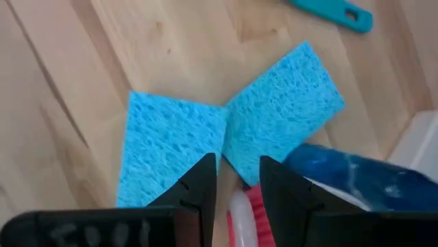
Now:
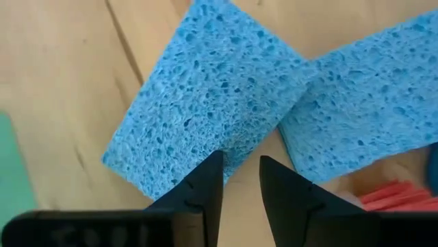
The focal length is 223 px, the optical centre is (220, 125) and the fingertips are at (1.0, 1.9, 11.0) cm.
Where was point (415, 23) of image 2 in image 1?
[282, 64]
